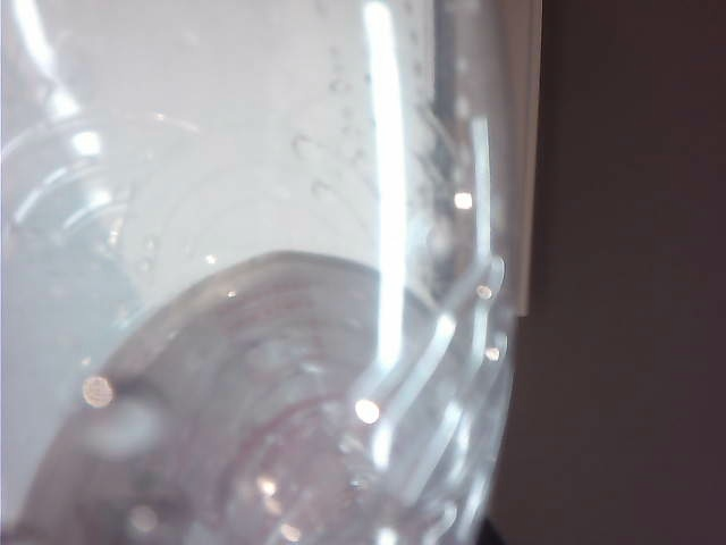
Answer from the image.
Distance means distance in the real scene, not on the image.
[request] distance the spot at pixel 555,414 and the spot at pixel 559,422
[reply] 9 millimetres
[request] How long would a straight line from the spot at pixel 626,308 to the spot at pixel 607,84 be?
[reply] 202 millimetres
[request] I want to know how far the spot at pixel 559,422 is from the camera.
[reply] 524 millimetres
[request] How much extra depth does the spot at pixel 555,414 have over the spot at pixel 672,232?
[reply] 82 millimetres
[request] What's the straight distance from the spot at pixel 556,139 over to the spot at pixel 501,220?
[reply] 93 millimetres
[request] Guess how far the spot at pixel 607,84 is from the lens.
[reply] 462 millimetres
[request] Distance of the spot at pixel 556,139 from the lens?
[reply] 494 millimetres
